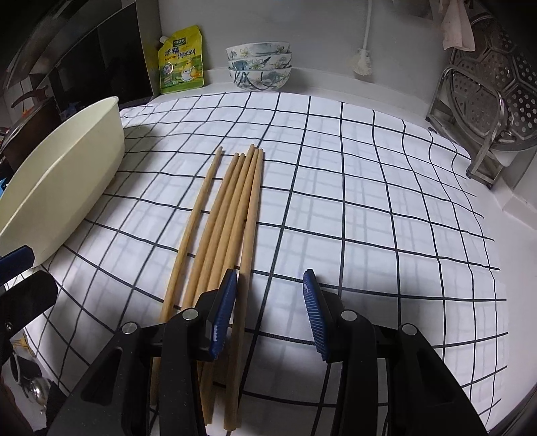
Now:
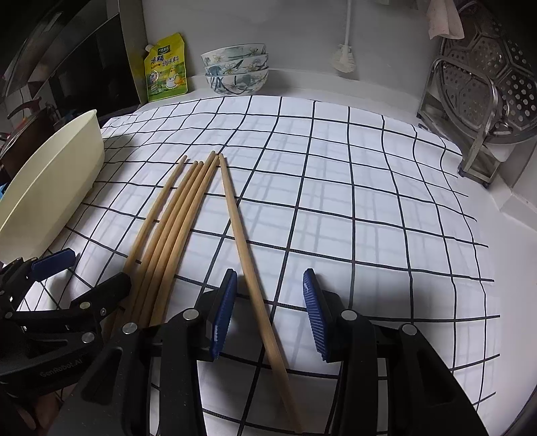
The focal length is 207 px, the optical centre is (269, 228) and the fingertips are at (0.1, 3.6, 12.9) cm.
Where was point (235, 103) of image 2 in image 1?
[263, 99]
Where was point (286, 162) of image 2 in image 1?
[324, 159]
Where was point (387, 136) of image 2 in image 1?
[407, 140]
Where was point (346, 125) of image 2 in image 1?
[370, 127]
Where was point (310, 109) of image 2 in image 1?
[338, 109]
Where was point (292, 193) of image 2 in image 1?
[338, 188]
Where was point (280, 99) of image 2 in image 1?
[308, 98]
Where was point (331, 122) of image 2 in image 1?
[357, 124]
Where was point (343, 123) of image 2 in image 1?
[368, 125]
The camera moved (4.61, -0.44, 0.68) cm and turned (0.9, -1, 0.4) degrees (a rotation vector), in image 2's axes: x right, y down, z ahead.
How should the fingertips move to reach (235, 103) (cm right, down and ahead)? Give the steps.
In image 1: (263, 99)
Lens distortion: too large to triangulate
Depth by eye ≈ 26.6 cm
Right of the camera ≈ -5.1 cm
Down from the camera ≈ -18.8 cm
From the fingertips = (right, down, depth) - fingertips = (-5.1, -18.8, 26.6) - (0.1, 3.6, 12.9) = (-5.2, -22.4, 13.7) cm
Would the fingertips close on that exact spot? no
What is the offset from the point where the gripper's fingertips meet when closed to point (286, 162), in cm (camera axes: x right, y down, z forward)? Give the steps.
In image 1: (324, 159)
Lens distortion: too large to triangulate
Depth by eye ≈ 19.9 cm
Right of the camera ≈ 1.7 cm
Down from the camera ≈ -6.7 cm
From the fingertips = (right, down, depth) - fingertips = (1.7, -6.7, 19.9) - (0.1, 3.6, 12.9) = (1.6, -10.3, 7.0) cm
Would the fingertips close on that exact spot? no
